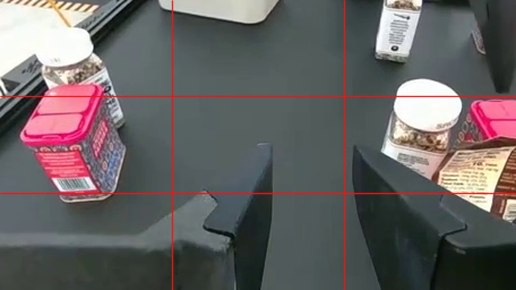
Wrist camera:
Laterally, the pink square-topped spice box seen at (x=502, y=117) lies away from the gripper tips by 16 centimetres to the right.
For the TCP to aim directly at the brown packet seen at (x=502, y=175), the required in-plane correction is 14 centimetres to the right and 8 centimetres down.
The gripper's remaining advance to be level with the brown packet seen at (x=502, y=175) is 12 centimetres.
